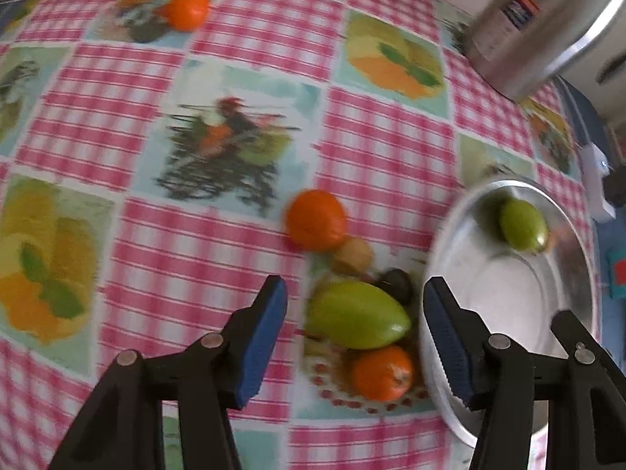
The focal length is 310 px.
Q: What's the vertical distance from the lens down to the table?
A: 18.3 cm
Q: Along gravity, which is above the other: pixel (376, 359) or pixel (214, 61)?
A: pixel (376, 359)
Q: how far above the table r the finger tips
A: 5.6 cm
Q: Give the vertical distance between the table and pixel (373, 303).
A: 3.3 cm
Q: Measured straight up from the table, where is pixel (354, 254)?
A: 1.9 cm
